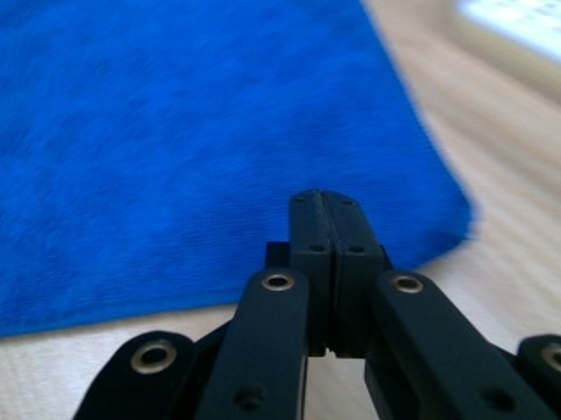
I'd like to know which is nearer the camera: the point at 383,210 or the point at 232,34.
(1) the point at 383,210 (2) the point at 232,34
(1)

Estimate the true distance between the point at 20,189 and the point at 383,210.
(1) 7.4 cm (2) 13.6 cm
(2)

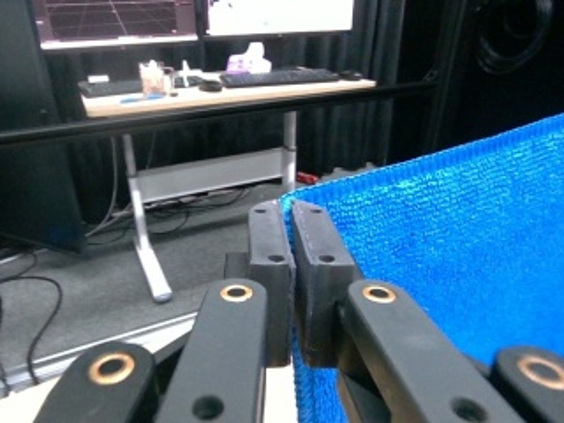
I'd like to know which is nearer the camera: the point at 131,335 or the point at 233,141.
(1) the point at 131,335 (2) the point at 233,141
(1)

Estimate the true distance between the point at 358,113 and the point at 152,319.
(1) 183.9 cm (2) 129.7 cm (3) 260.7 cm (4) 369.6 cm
(1)

